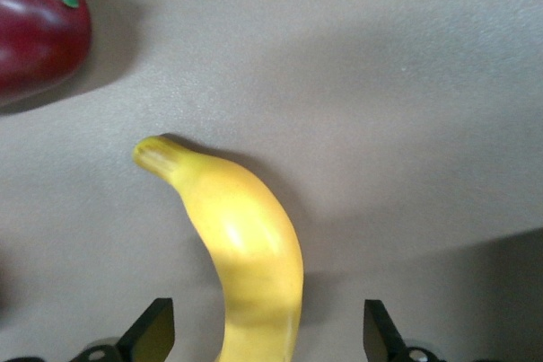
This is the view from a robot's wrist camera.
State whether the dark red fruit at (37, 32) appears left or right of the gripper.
Left.
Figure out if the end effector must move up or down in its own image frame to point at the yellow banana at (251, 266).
Up.
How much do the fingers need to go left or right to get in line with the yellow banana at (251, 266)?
0.6cm left.
